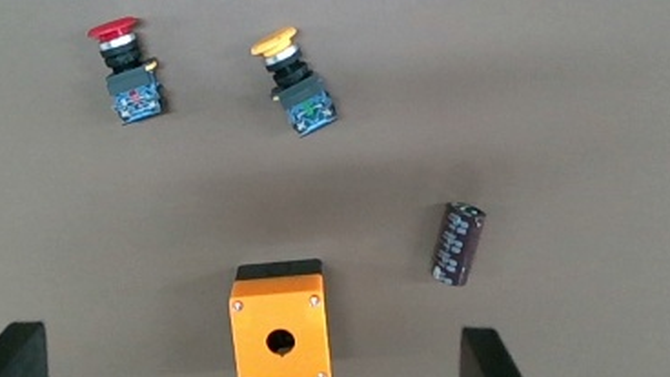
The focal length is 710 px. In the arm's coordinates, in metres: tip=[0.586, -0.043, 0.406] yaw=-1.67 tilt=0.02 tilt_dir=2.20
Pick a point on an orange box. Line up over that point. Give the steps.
Orange box: pixel (279, 295)
Going straight down, the gripper lands at: (295, 102)
Offset right in the image ≈ -0.013 m
Offset up in the image ≈ -0.143 m
Image right, in the arm's axes = (cos(yaw), sin(yaw)) = (cos(-1.67), sin(-1.67)) = (-0.099, -0.995)
Image up, in the arm's axes = (-sin(yaw), cos(yaw)) = (0.995, -0.099)
Move = offset right · image right + offset up · image up = -0.013 · (-0.099, -0.995) + (-0.143) · (0.995, -0.099) = (-0.141, 0.027) m
Target = tip + move = (0.586, -0.043) + (-0.141, 0.027) = (0.445, -0.016) m
Length of the move = √((-0.141)² + 0.027²) = 0.144 m
Lined up to begin with (within 0.02 m)? 0.144 ≥ 0.02, so no
